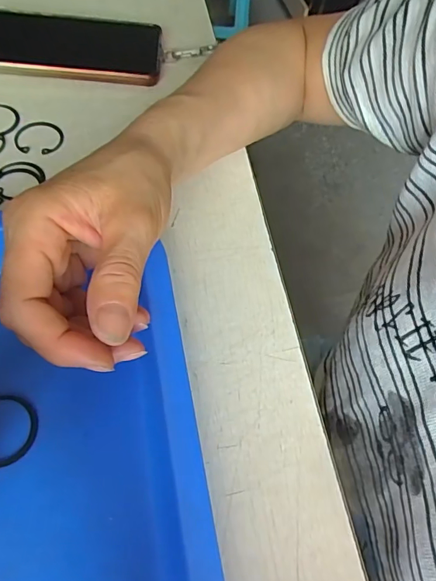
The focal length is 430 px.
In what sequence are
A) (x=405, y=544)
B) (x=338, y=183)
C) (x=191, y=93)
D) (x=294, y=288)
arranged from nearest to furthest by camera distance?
1. (x=405, y=544)
2. (x=191, y=93)
3. (x=294, y=288)
4. (x=338, y=183)

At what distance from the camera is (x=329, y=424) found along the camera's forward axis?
11.16 inches

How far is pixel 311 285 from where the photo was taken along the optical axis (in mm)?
1166

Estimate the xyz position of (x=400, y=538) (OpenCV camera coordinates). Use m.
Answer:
(0.086, 0.117, 0.208)

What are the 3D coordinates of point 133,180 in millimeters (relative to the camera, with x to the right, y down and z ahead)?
(-38, -50, 195)

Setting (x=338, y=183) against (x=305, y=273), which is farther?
(x=338, y=183)

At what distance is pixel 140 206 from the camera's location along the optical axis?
188 millimetres

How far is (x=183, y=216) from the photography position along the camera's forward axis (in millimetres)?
304

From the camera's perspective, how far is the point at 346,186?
1.338 m

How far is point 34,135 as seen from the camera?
1.069ft

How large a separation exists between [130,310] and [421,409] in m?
0.142

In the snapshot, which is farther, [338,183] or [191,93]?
[338,183]

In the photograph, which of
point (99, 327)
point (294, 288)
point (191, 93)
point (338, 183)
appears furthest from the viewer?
point (338, 183)

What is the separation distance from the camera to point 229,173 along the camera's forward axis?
12.92 inches

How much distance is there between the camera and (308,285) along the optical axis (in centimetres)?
116.5

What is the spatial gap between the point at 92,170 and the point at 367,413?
0.639 ft

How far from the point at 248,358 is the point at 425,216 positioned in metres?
0.135

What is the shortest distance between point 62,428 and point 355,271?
3.554 feet

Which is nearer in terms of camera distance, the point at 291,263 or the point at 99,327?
the point at 99,327

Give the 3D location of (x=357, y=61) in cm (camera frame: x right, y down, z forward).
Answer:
(9.0, -14.9, 28.4)

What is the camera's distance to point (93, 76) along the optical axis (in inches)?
14.05

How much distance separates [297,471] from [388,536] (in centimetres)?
5.3

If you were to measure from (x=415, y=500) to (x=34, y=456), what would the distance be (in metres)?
0.184
